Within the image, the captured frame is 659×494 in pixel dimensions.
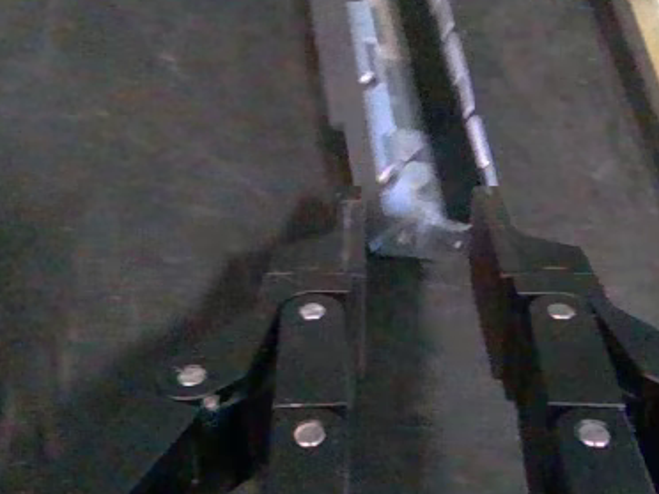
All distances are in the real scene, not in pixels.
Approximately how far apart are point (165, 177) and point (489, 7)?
0.16 m

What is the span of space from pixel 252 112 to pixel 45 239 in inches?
2.37

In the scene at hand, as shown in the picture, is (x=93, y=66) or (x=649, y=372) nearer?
(x=649, y=372)

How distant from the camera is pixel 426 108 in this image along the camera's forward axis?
19.9cm

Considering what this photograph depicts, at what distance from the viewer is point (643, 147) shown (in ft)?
1.00

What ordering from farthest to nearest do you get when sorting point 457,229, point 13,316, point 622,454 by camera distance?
point 457,229 > point 13,316 > point 622,454

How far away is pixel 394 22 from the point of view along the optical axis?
21.0 centimetres

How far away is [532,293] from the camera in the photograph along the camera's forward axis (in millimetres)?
126

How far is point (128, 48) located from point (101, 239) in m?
0.04

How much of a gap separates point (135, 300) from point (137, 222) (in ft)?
0.05

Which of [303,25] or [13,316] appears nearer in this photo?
[13,316]

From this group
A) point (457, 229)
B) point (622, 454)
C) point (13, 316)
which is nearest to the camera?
point (622, 454)

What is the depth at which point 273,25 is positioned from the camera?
0.645ft

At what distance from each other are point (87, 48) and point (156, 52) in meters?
0.02

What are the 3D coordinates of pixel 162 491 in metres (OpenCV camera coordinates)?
(-0.020, 0.030, 0.097)

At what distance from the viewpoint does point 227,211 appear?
16.7 centimetres

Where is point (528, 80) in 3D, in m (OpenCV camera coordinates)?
(0.071, -0.060, 0.269)

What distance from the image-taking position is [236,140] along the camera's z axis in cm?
17.6

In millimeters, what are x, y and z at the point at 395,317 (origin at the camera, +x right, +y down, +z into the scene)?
(16, 17, 184)

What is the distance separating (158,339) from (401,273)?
0.07 meters

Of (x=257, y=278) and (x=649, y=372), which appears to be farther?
(x=257, y=278)

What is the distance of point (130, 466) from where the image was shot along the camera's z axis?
93 mm

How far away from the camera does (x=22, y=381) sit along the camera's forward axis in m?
0.13
